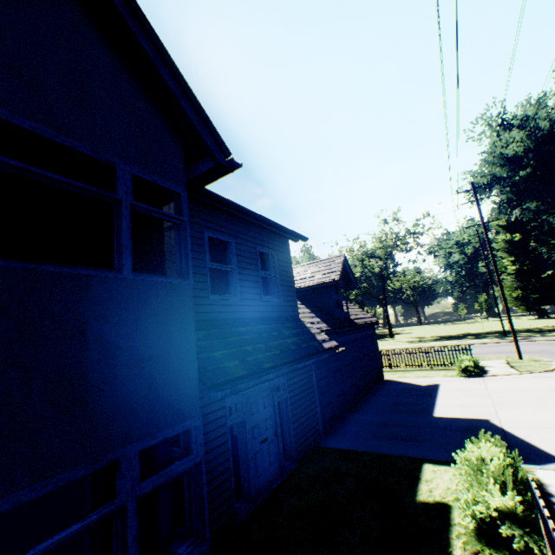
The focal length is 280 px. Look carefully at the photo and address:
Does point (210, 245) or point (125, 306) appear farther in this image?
point (210, 245)

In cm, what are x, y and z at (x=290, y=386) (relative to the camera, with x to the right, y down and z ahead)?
(37, 318, 811)

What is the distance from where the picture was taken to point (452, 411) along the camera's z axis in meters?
10.1

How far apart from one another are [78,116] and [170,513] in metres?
5.18

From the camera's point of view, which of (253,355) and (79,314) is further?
(253,355)

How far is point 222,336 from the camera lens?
18.4 ft

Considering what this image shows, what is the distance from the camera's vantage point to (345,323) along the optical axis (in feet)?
41.8

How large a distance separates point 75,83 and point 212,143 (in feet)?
6.14

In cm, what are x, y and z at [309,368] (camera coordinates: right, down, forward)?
(106, 304, 930)

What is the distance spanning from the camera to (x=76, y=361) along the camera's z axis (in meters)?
2.84

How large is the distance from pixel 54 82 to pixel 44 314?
2.68 m

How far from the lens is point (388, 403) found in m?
11.9

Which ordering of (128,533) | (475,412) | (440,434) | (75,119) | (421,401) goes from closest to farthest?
(128,533)
(75,119)
(440,434)
(475,412)
(421,401)

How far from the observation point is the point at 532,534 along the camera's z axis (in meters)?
3.90

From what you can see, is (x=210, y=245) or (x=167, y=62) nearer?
(x=167, y=62)

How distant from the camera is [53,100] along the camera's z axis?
316 cm

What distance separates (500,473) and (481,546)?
5.59 feet

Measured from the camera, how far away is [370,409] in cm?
1139

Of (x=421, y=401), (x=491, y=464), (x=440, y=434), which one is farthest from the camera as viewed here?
(x=421, y=401)

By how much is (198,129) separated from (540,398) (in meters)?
14.0

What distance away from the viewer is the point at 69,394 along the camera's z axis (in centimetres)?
273

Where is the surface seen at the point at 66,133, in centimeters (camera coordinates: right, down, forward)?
(-244, -167, 321)

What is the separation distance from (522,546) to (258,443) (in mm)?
4691
